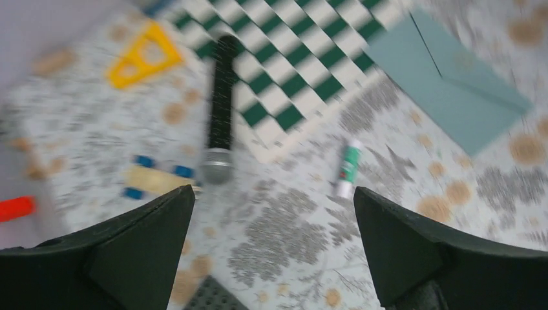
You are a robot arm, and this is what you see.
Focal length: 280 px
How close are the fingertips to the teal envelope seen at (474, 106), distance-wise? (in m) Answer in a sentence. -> Right now, the teal envelope seen at (474, 106) is 0.373m from the gripper tips.
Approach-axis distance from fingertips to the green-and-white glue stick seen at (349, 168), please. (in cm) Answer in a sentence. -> Measured along the approach axis, the fingertips are short of the green-and-white glue stick seen at (349, 168) by 14.8cm.
